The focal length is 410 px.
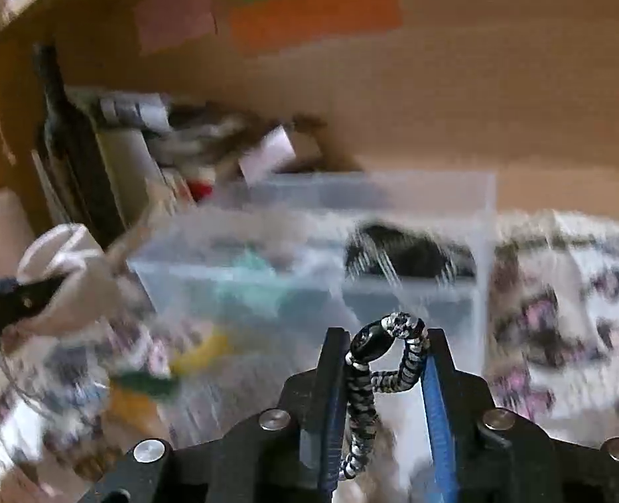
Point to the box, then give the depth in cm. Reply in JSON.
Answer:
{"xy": [426, 268], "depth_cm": 27.3}

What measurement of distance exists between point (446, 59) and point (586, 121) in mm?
166

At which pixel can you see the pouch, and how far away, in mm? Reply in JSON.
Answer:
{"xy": [74, 281], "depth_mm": 220}

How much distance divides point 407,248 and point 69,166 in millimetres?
362

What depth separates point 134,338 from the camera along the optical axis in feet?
1.102

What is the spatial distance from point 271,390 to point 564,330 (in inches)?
7.71

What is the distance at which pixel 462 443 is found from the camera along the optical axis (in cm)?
6.7

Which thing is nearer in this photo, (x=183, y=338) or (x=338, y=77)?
(x=183, y=338)

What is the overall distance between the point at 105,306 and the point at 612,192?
0.493m

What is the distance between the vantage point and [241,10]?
0.444m

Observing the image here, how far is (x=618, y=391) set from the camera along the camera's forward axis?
0.177 m

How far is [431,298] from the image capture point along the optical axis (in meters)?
0.199

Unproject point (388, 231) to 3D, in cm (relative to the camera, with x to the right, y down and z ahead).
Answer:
(6.0, -1.5, 31.1)

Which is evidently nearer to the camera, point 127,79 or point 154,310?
point 154,310

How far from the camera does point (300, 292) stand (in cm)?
23.5

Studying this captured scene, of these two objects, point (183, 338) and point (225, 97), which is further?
point (225, 97)

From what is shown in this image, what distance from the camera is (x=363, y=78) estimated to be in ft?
1.417

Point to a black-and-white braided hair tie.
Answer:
(386, 354)

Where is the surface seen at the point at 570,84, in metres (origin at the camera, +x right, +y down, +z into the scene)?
(0.262, -0.175, 0.333)

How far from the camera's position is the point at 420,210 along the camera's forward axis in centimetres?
36.7
